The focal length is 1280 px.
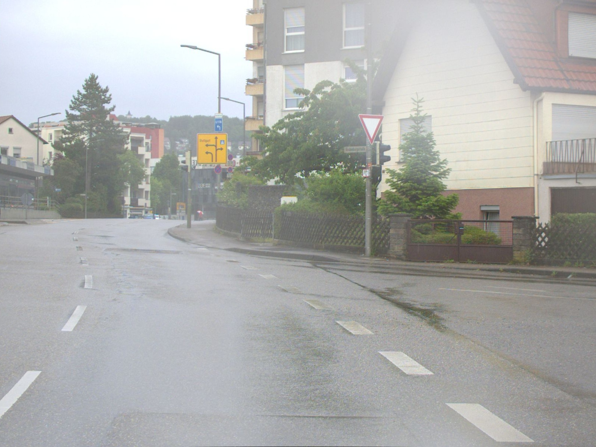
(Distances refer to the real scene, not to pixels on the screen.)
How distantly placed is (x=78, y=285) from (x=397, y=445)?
12.7m

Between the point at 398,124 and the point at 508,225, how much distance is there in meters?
5.95

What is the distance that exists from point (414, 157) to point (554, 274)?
12.1m

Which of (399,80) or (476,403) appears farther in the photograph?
(399,80)

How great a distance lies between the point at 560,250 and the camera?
93.3 feet

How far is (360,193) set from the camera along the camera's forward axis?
119ft

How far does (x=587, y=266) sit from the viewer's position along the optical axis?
91.5ft

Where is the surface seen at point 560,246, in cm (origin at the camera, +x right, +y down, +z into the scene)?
(598, 52, 2913)

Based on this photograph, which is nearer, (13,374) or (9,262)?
(13,374)

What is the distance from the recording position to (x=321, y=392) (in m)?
9.95

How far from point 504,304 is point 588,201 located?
46.6ft

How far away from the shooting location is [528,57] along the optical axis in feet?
107

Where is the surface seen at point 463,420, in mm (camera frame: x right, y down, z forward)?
(1156, 1368, 8942)

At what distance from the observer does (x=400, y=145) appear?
127 ft

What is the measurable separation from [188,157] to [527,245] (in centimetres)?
3523

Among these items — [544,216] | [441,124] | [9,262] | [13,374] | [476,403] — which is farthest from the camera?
[441,124]

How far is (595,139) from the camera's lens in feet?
109

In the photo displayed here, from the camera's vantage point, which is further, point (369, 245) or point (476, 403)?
point (369, 245)

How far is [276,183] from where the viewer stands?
173ft

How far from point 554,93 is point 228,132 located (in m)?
31.5

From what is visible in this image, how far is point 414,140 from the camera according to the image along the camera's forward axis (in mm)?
37952

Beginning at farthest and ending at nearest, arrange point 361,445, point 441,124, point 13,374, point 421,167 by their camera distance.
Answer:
point 441,124, point 421,167, point 13,374, point 361,445

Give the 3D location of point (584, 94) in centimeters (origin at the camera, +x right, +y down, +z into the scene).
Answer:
(739, -332, 3293)
